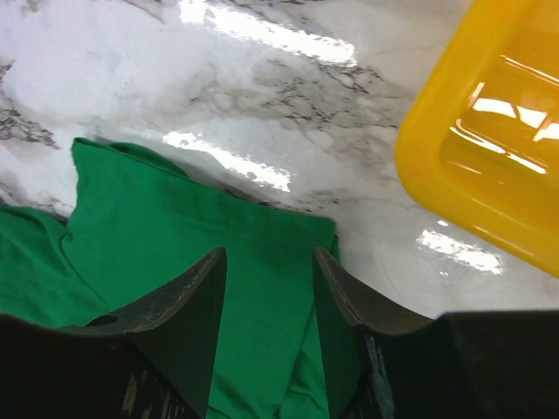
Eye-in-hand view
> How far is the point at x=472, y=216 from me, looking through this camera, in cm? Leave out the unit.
9.5
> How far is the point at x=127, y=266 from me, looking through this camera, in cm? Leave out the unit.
21.3
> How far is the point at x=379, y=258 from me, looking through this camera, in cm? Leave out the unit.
17.8
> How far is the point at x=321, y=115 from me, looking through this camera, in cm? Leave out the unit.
16.2
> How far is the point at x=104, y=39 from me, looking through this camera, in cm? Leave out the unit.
18.7
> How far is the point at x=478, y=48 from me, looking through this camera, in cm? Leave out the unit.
8.3
